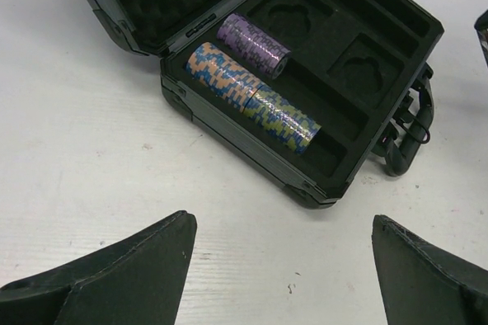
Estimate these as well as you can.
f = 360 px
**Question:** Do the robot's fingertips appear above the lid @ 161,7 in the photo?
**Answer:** no

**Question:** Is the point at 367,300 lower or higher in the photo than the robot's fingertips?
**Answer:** lower

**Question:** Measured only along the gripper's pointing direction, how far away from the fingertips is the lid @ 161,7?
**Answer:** 24.7 cm

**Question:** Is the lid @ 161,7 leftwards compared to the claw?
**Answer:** yes

